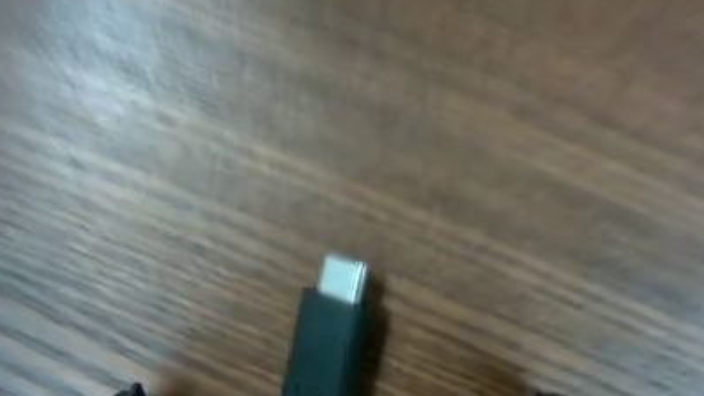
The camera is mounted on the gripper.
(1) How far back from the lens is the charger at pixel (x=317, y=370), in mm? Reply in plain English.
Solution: From the lens, the charger at pixel (x=317, y=370) is about 93 millimetres away.
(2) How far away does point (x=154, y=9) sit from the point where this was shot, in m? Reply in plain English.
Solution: The distance between the lens and point (x=154, y=9) is 0.100 metres.
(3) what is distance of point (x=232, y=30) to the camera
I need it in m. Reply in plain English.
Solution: The camera sees point (x=232, y=30) at a depth of 0.099 metres.
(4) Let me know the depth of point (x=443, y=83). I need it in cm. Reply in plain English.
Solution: The distance between the lens and point (x=443, y=83) is 9.9 centimetres.
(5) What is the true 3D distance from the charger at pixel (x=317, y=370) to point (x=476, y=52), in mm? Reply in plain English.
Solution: The estimated distance from point (x=476, y=52) to the charger at pixel (x=317, y=370) is 60 millimetres.
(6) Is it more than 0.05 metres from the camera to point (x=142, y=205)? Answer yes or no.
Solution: yes
